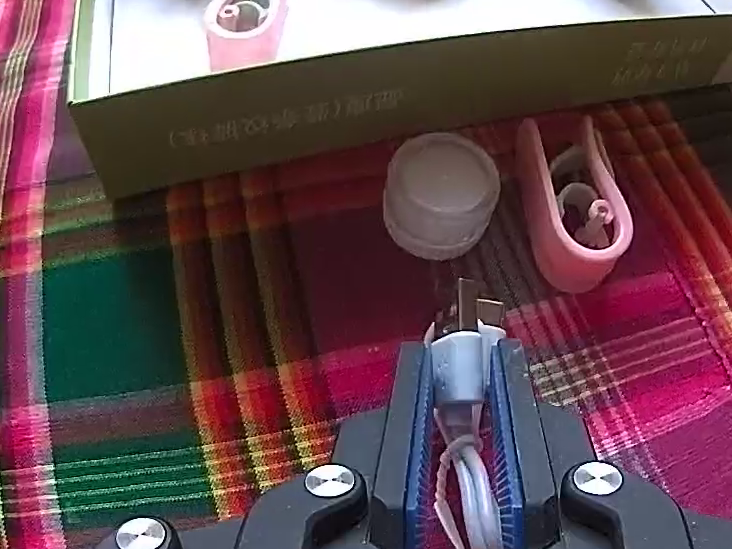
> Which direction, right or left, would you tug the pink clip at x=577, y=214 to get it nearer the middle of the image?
left
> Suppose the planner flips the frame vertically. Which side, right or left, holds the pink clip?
right
